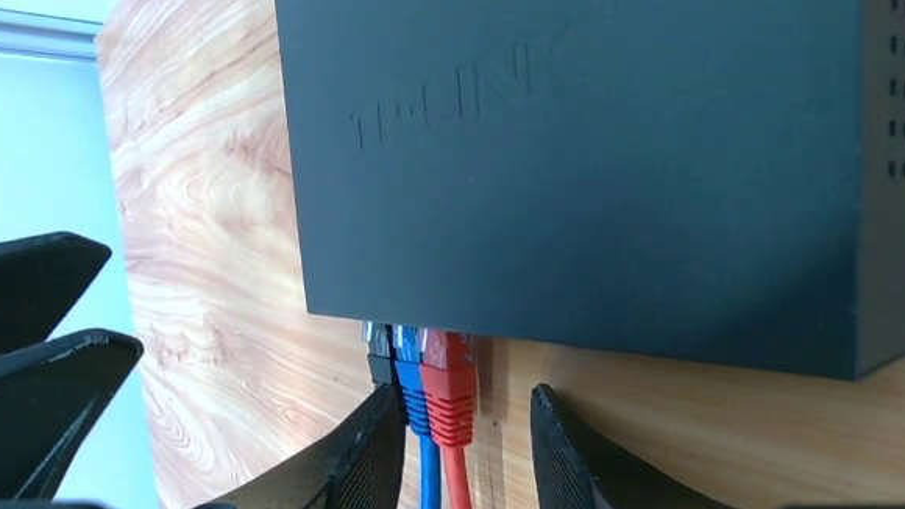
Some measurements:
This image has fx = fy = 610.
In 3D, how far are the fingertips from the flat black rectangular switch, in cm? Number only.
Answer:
7.7
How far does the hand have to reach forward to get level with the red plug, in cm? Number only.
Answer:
0.6
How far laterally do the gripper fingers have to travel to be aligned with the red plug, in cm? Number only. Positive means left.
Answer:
+0.4
